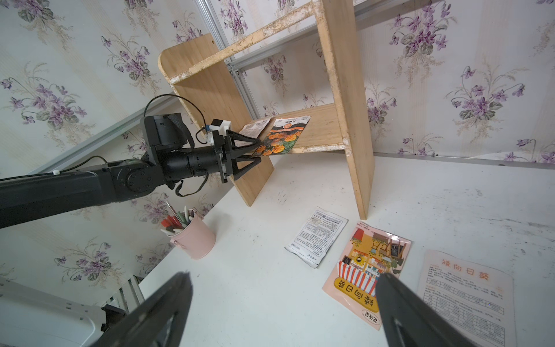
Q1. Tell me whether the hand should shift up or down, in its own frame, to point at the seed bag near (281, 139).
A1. In the tool frame, the vertical direction toward the seed bag near (281, 139) is down.

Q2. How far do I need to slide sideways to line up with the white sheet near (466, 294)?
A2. For the white sheet near (466, 294): 30.0 centimeters to the right.

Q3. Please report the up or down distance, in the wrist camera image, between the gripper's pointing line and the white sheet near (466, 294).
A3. 21.7 centimeters down in the tool frame.

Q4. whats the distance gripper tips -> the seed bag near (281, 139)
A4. Close to 40.8 centimeters.

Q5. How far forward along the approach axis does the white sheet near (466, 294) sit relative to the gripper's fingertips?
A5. 13.9 centimeters in the pointing direction.

